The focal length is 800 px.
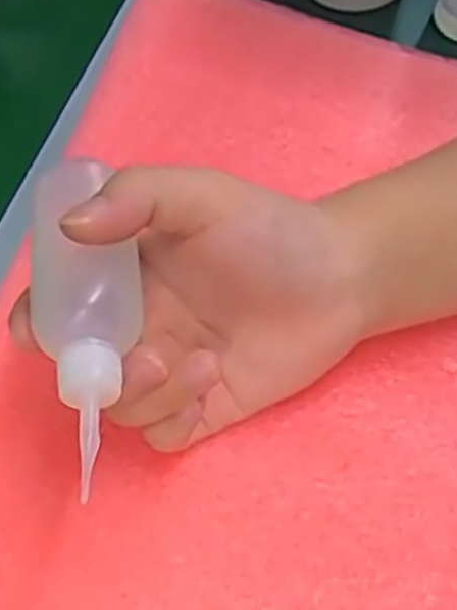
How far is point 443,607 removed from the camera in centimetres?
28.3

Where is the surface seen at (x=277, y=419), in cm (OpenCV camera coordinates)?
(1.9, 4.5, 31.5)

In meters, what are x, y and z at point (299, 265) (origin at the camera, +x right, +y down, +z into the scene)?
(0.023, -0.013, 0.273)

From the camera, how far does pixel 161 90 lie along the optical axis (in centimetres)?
38.7

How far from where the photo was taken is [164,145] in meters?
0.379

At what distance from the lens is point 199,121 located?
384mm

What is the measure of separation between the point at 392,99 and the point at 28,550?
26.5 cm

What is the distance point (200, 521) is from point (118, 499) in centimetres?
3.2

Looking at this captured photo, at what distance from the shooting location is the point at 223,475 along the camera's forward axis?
302 mm

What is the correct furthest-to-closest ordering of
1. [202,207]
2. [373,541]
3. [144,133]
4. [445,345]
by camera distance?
[144,133] → [445,345] → [373,541] → [202,207]

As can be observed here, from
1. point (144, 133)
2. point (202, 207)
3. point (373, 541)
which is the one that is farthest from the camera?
point (144, 133)

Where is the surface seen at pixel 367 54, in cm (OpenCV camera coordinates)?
(6.6, -11.9, 41.1)

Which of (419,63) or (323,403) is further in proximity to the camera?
(419,63)

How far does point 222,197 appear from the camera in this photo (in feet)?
0.869

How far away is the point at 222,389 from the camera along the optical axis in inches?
11.82

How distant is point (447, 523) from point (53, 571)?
0.478ft

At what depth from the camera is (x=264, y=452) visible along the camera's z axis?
30.8 cm

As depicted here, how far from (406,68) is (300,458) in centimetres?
20.4

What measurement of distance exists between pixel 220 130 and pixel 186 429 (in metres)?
0.162

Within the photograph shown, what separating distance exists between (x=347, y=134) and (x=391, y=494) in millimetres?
171

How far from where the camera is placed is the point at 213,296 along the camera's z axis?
0.930 feet

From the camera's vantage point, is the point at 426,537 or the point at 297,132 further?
the point at 297,132

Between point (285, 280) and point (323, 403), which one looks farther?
point (323, 403)
